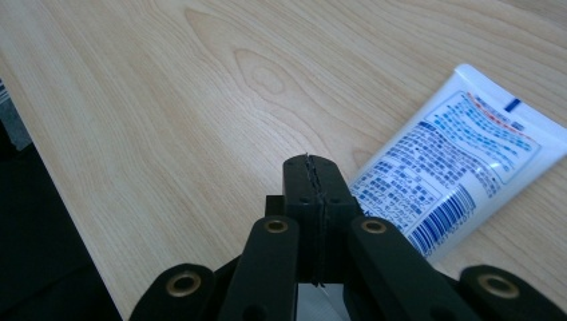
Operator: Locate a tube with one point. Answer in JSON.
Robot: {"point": [462, 161]}
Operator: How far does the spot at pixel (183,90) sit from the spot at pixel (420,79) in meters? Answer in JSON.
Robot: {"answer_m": 0.14}
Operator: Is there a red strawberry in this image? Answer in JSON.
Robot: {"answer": false}
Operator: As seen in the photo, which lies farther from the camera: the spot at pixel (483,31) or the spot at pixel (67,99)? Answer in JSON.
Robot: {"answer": "spot at pixel (67,99)"}
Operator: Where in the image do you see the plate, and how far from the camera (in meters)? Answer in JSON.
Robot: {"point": null, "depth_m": null}
